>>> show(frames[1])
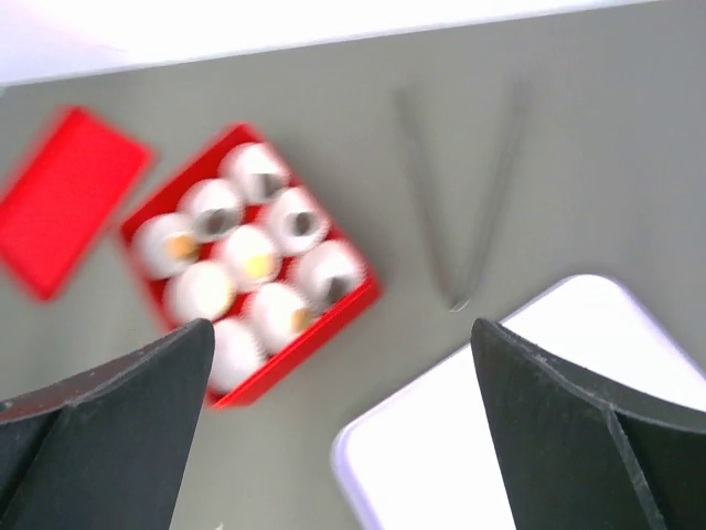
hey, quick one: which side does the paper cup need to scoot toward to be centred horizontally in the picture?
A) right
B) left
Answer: A
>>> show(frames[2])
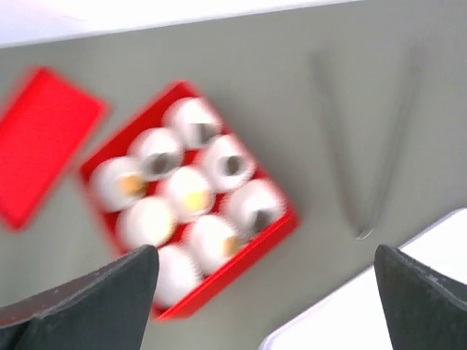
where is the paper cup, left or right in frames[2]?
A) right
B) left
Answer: B
